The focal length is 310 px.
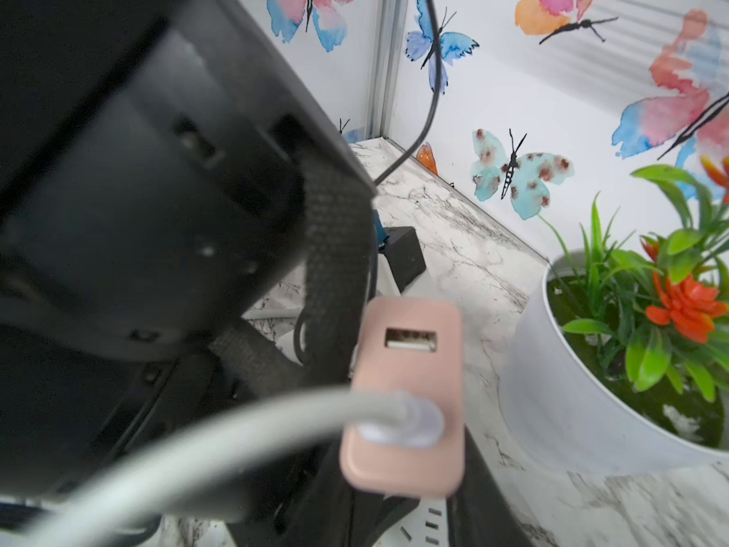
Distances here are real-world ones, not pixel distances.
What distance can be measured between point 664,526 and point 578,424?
139 millimetres

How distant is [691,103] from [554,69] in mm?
135

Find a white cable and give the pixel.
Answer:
[237,435]

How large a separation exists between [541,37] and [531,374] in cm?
35.6

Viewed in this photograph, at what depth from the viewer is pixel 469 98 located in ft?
1.409

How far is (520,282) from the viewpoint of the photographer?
0.348 meters

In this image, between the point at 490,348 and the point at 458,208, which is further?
the point at 458,208

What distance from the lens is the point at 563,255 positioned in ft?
0.627

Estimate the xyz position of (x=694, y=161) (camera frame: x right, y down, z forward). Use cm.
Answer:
(31.0, -9.8, 25.6)

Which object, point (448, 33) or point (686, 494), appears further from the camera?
point (448, 33)

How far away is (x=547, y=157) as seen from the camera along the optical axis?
1.193ft

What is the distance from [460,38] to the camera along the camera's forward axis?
0.411m

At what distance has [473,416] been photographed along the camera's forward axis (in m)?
0.241

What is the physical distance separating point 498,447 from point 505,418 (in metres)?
0.023

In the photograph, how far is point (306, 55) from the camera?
18.40 inches

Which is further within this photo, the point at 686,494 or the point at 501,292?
the point at 501,292

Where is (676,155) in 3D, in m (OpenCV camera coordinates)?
(0.301, -0.106, 0.265)

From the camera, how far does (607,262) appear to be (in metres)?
0.152

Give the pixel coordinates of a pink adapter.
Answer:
(404,374)
